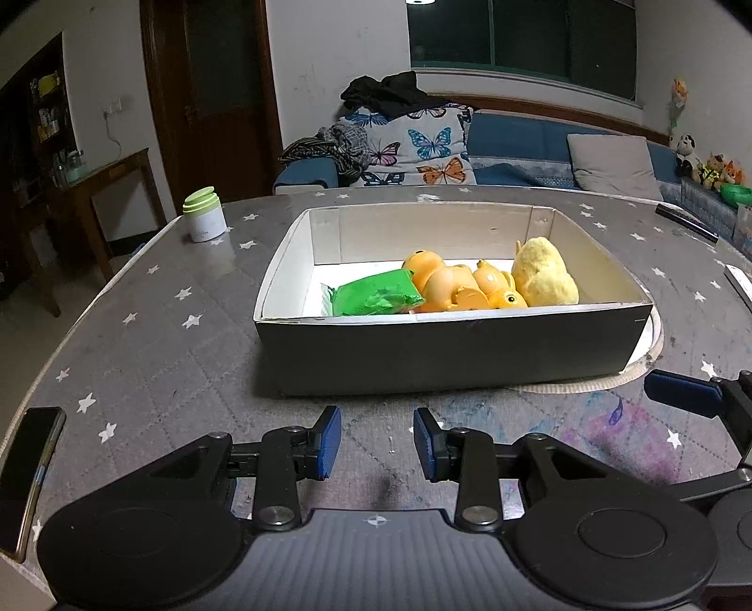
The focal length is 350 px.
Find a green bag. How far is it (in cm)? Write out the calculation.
Location: (390, 291)
Edges: (332, 305), (415, 288)
Span in pixels = √((415 - 332)² + (305 - 288)²) = 85 px
Physical span ≈ 6.3 cm
Distance from the camera = focal length × physical span / span in pixels = 350 × 6.3 / 85 = 25.9 cm
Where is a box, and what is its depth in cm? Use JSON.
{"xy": [317, 353], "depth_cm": 21.6}
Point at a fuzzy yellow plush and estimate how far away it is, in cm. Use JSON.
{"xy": [541, 277], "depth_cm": 26.3}
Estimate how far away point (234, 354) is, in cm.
29.3
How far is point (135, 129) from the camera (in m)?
1.544
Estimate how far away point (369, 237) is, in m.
0.369
